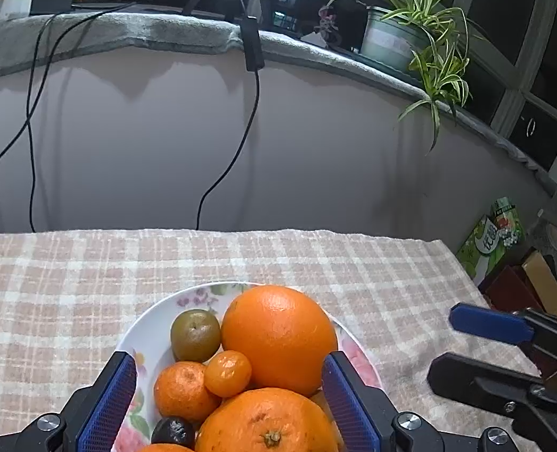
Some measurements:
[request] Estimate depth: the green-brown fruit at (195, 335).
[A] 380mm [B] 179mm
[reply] B
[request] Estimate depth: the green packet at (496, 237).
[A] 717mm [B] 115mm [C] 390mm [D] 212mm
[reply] A
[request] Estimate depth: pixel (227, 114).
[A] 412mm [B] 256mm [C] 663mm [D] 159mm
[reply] A
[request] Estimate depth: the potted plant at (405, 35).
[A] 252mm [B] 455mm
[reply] B
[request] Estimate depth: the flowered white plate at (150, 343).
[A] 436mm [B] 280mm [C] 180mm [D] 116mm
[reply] C
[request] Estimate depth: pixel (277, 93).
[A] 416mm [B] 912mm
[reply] A
